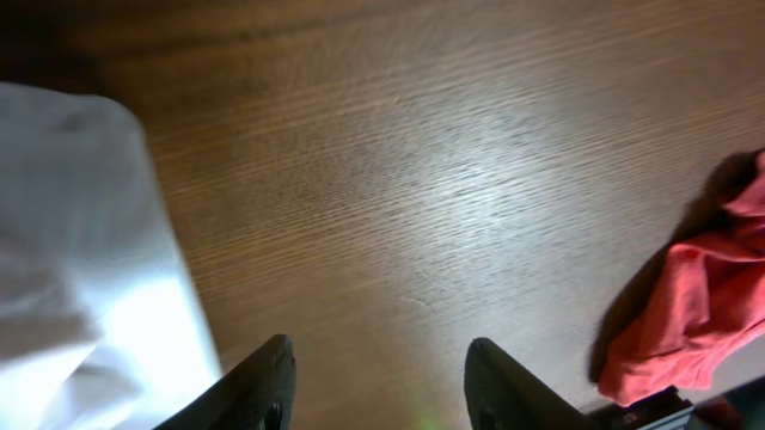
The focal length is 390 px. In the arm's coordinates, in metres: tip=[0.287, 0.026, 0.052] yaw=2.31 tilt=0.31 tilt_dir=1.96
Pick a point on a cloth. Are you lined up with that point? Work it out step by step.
Cloth: pixel (702, 317)
Where the gripper would land: (330, 221)
Error right in the image ≈ 0.203 m
Error up in the image ≈ -0.083 m
Image right, in the arm's axes = (cos(yaw), sin(yaw)) = (cos(2.31), sin(2.31)) = (-0.674, 0.739)
Image up, in the arm's axes = (-sin(yaw), cos(yaw)) = (-0.739, -0.674)
Move = error right × image right + error up × image up = 0.203 × (-0.674, 0.739) + (-0.083) × (-0.739, -0.674) = (-0.075, 0.206) m
New position = tip + move = (0.287, 0.026) + (-0.075, 0.206) = (0.212, 0.232) m
Distance to move = √((-0.075)² + 0.206²) = 0.219 m
Lined up (within 0.02 m)? 0.219 ≥ 0.02, so no
